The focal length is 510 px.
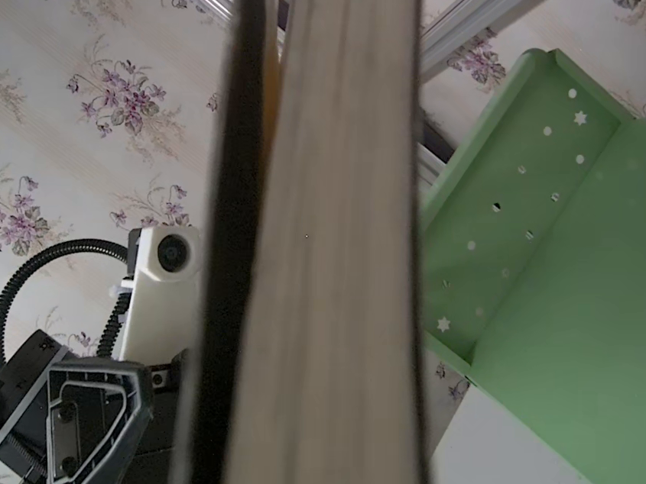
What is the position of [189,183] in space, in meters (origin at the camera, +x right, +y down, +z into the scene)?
(-0.211, -0.088, 0.788)

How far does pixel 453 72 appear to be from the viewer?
0.721 m

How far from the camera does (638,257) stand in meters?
0.291

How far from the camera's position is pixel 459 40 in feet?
1.700

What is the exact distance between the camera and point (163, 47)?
76.7 cm

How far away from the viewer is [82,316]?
749mm

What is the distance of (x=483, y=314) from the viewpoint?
365 mm

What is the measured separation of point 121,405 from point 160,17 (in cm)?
67.3

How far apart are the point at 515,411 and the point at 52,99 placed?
0.726 meters

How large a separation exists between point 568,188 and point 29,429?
0.386m

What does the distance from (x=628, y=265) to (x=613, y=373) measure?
61 millimetres

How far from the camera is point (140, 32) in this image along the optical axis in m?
0.757

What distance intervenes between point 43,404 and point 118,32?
0.601 meters

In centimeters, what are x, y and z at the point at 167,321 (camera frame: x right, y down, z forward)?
(-9.4, 4.3, 30.8)

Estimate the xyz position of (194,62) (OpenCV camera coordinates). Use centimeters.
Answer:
(-20.6, -26.7, 78.1)

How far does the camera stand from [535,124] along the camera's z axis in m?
0.354

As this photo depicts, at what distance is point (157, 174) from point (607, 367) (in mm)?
660

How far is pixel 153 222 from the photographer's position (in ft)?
2.541
